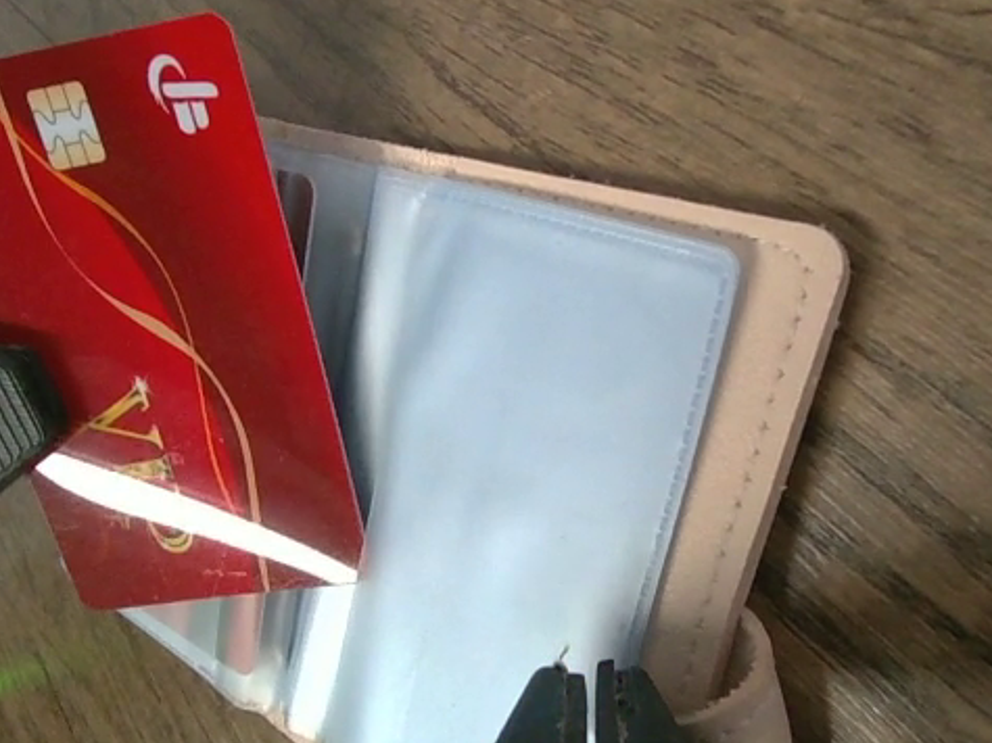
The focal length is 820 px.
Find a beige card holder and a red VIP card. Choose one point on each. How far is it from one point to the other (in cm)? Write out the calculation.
Beige card holder: pixel (709, 650), depth ≈ 9.3 cm
Red VIP card: pixel (95, 203), depth ≈ 11.6 cm
Difference in the image plane ≈ 10.2 cm
Depth difference = 11.6 − 9.3 = 2.3 cm
Straight-line distance = √(difference in the image plane² + depth difference²) = √(10.2² + 2.3²) = 10.5 cm
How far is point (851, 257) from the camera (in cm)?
8.6
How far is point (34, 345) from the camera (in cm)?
12.2
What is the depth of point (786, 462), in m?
0.089
